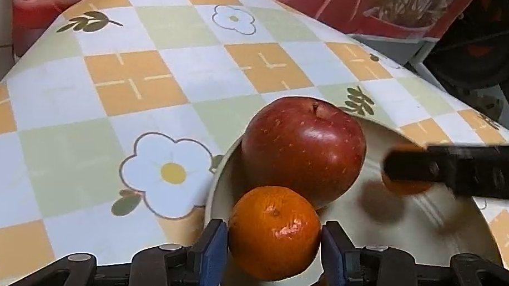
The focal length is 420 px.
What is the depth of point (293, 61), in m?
0.34
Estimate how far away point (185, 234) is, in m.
0.20
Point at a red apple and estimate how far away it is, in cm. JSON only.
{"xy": [306, 146], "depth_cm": 18.9}
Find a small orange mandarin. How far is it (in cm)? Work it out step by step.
Location: (272, 226)
Opposite edges: (274, 186), (274, 280)
Span in the image = 280 - 186 = 94 px
Real span: about 3.6 cm
Distance = focal length * real span / span in the image = 420 * 3.6 / 94 = 16.1 cm
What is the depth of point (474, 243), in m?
0.25
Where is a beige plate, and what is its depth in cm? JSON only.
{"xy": [436, 226], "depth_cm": 26.3}
